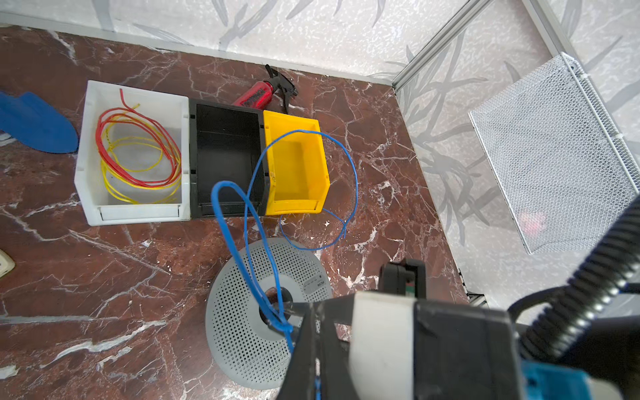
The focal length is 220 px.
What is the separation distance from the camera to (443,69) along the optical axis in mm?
710

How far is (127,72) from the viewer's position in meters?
0.407

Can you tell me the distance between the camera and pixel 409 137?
29.67 inches

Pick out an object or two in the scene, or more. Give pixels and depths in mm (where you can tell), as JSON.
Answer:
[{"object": "yellow bin", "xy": [297, 197]}, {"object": "blue spade", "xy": [34, 120]}, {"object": "black bin", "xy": [225, 109], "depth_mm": 394}, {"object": "cable", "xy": [356, 179]}, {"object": "red spray bottle", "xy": [255, 95], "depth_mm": 465}, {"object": "grey perforated spool", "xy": [235, 312], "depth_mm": 322}]

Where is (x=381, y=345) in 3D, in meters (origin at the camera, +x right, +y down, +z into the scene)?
(0.019, 0.041, 0.067)

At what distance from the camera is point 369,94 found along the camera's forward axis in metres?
0.718

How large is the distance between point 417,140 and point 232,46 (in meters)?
0.649

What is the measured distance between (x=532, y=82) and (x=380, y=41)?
38.2 centimetres

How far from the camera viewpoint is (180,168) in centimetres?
38.5

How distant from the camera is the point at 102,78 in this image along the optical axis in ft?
1.267

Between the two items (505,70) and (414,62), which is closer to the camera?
(505,70)

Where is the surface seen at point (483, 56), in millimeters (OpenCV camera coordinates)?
(455, -369, 619)

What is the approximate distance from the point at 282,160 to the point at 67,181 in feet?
1.117

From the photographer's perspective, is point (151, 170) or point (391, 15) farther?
point (391, 15)

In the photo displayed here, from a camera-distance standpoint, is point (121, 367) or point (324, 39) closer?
point (121, 367)

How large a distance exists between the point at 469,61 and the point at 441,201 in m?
0.401

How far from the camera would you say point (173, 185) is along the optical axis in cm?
37.5

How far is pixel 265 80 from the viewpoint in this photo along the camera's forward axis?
50.3cm
